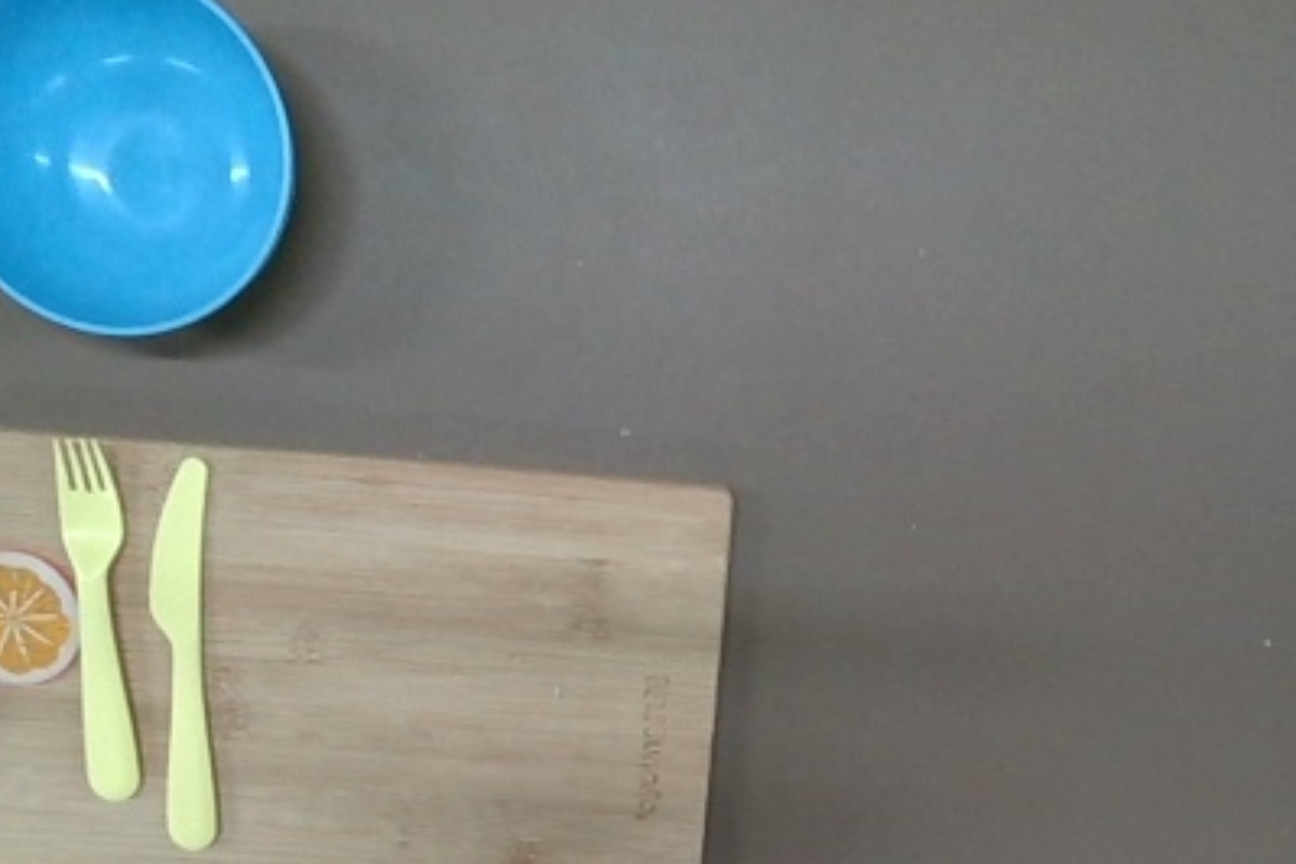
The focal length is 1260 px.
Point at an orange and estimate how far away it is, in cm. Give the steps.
Pixel: (11, 599)
Edges: (12, 553), (12, 683)
Size in the image = 683 - 553 = 130 px
Actual size ≈ 5.7 cm
Distance = focal length · actual size / size in the image = 1260 · 5.7 / 130 = 55.2 cm
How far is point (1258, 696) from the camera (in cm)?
58.4
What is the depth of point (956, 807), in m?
0.589
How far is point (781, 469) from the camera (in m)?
0.554
